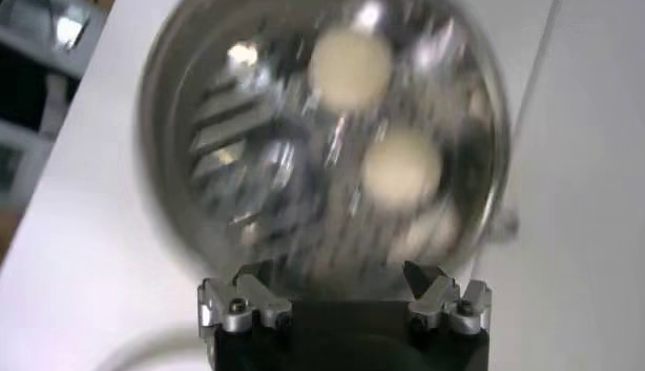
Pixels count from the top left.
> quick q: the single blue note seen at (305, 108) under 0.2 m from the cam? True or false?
No single blue note in view, so I can't say.
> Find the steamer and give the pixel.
(194, 107)
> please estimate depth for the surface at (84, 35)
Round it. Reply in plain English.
The surface at (84, 35) lies at roughly 0.88 m from the camera.
